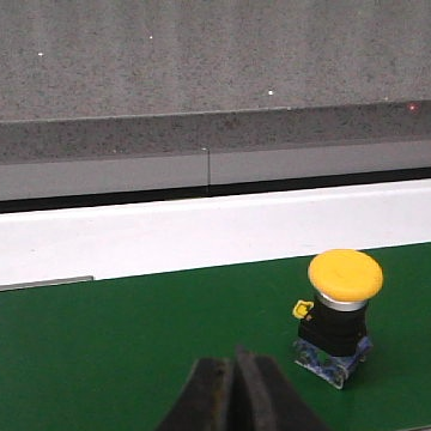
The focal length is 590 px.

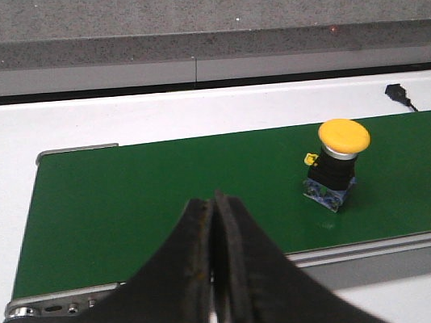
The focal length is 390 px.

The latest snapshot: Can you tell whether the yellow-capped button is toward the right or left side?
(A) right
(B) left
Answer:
A
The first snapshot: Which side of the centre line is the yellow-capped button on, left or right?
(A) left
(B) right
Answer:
B
